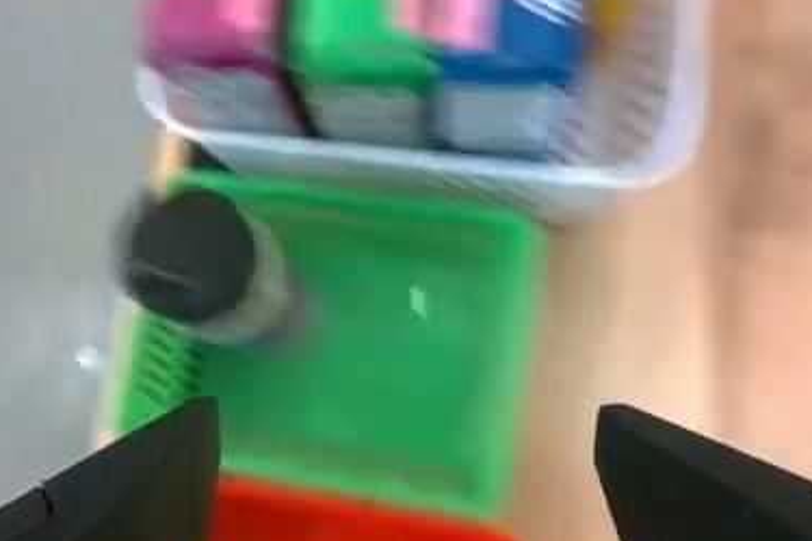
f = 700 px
Q: lateral offset of the dark jar at (200, 262) from the end effector's fingertips.
left by 0.057 metres
My fingers need to get to the white basket at (600, 137). Left or right, up or down, forward or back, by how much each?
right by 0.091 metres, then up by 0.024 metres, then forward by 0.190 metres
How far to go forward till I'm level with the dark jar at (200, 262)?
roughly 0.118 metres
